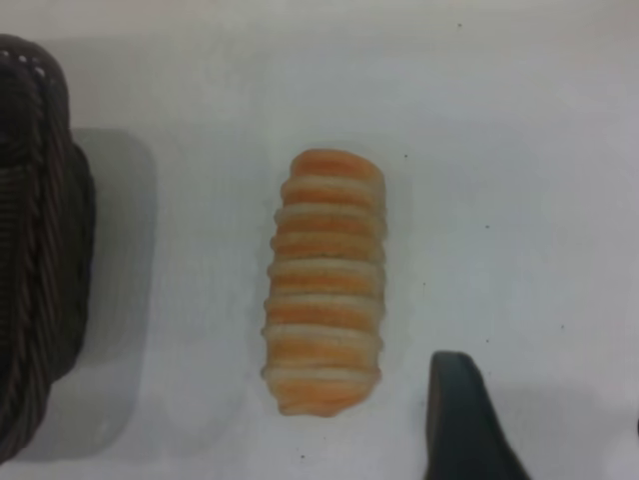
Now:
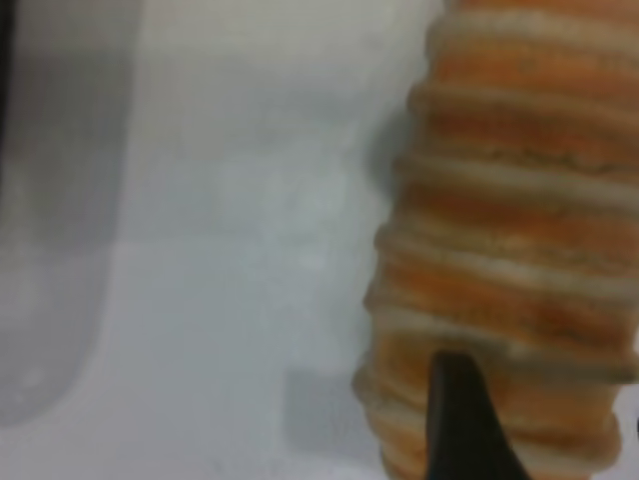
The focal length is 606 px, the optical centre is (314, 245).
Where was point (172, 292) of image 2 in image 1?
[178, 353]
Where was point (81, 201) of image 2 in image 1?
[134, 316]
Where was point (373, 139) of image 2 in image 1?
[268, 270]
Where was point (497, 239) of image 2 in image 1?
[305, 287]
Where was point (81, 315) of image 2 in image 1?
[134, 370]
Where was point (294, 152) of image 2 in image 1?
[232, 280]
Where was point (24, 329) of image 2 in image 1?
[105, 382]
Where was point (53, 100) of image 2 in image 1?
[121, 273]
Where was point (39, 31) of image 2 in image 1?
[115, 244]
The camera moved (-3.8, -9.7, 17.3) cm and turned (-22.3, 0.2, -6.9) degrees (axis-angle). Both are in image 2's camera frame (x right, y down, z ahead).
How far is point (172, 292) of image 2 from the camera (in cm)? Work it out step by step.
Match in image 1: (178, 353)
Lens distortion: small
Corrected for the turn = (178, 353) rotated by (22.3, -0.2, 6.9) degrees = (176, 97)
Parallax in y = 97 − 292 = -195 px
Pixels from centre = 97 − 245 = -148 px
Depth = (focal length × move down − pixels from centre × move ahead) ÷ parallax = (606 × (-9.7) − (-148) × 17.3) ÷ (-195) = (-5878.2 − (-2560.4)) ÷ (-195) = -3317.8 ÷ (-195) = 17.0 cm
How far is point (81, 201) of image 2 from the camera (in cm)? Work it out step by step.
Match in image 1: (134, 316)
Lens distortion: small
Corrected for the turn = (134, 316) rotated by (22.3, -0.2, 6.9) degrees = (132, 52)
Parallax in y = 52 − 201 = -149 px
Pixels from centre = 52 − 245 = -193 px
Depth = (focal length × move down − pixels from centre × move ahead) ÷ parallax = (606 × (-9.7) − (-193) × 17.3) ÷ (-149) = (-5878.2 − (-3338.9)) ÷ (-149) = -2539.3 ÷ (-149) = 17.0 cm
